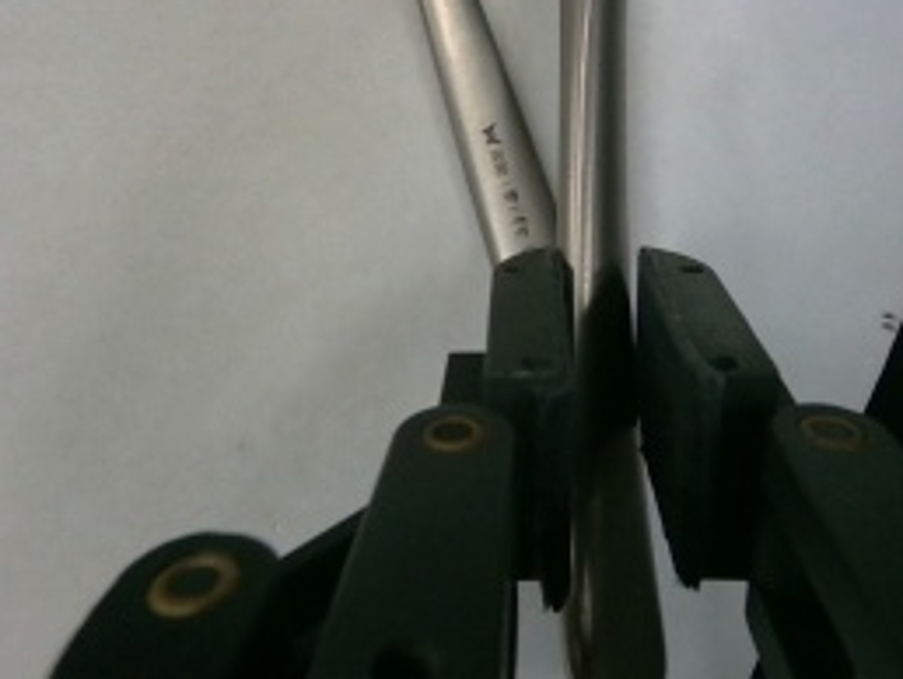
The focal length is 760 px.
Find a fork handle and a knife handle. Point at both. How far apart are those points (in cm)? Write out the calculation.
Fork handle: pixel (470, 64), depth ≈ 12.9 cm
Knife handle: pixel (593, 103), depth ≈ 11.6 cm
Offset across the image ≈ 2.2 cm
Depth offset = 12.9 - 11.6 = 1.3 cm
Total distance = sqrt(offset across the image^2 + depth offset^2) = sqrt(2.2^2 + 1.3^2) = 2.6 cm
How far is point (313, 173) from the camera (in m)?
0.128
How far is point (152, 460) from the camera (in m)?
0.122
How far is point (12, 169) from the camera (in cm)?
12.7
